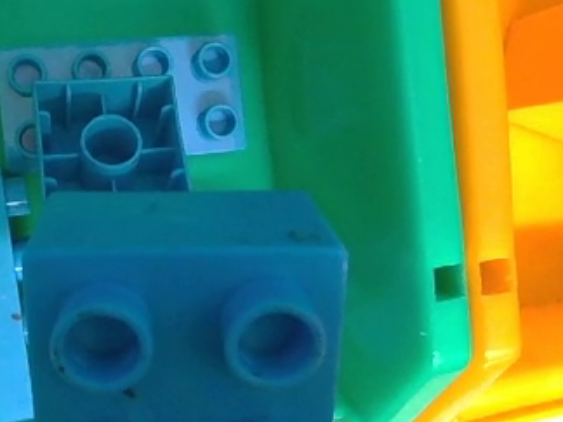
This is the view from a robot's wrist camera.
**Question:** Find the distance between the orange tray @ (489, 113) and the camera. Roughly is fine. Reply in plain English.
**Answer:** Its depth is about 5 inches.

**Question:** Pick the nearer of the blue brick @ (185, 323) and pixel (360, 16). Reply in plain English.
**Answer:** The blue brick @ (185, 323) is in front.

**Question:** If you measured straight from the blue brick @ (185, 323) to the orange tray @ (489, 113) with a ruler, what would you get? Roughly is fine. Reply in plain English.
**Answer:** Straight line: 4 inches.

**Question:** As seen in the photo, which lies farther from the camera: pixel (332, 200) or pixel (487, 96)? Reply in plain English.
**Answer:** My answer is pixel (332, 200).

